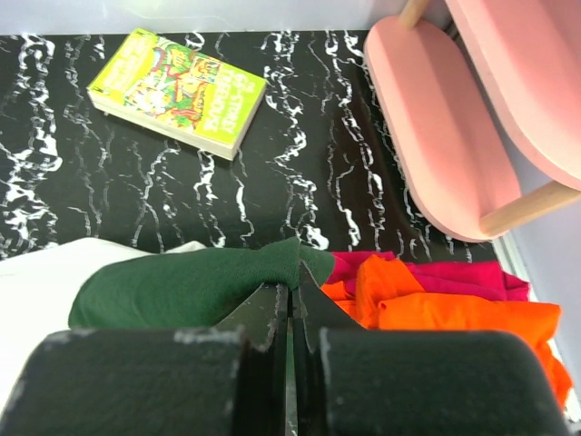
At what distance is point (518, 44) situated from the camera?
36.9cm

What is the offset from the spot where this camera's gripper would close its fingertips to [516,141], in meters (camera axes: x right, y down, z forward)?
(0.213, -0.096, 0.186)

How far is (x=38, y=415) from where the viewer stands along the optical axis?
0.097ft

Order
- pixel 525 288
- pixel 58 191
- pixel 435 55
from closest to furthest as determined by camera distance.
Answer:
pixel 58 191
pixel 525 288
pixel 435 55

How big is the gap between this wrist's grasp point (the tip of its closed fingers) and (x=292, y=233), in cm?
31.5

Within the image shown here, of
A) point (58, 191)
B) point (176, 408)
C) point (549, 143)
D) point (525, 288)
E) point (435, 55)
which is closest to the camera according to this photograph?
point (176, 408)

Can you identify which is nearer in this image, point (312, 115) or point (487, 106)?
point (312, 115)

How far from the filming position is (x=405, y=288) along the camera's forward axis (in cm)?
37.0

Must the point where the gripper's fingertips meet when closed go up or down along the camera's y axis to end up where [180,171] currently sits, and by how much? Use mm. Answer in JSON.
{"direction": "up", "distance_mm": 86}

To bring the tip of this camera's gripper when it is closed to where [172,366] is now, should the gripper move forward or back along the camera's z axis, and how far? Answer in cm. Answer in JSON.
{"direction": "back", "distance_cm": 11.7}

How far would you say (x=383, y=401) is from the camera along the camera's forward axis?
0.030m

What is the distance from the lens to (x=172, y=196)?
0.452 m

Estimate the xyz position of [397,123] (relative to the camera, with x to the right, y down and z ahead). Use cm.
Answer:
(15.0, -14.4, 51.6)

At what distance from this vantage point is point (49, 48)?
0.490 m

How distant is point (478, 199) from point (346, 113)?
23.0 cm

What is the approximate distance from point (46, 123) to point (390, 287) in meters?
0.470

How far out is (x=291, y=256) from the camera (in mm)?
121

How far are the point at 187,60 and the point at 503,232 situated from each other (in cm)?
49.0

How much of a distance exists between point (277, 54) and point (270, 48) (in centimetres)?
1.5

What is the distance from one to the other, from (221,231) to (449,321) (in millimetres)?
279

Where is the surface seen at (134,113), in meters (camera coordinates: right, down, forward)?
(-0.205, -0.140, 0.455)

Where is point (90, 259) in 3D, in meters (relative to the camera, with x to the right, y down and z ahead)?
(-0.211, 0.039, 0.364)

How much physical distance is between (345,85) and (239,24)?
19.1 centimetres

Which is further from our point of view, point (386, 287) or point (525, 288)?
point (525, 288)

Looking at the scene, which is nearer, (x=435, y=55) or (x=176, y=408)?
(x=176, y=408)

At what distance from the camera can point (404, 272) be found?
38.7 centimetres

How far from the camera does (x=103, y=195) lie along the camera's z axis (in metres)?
0.437
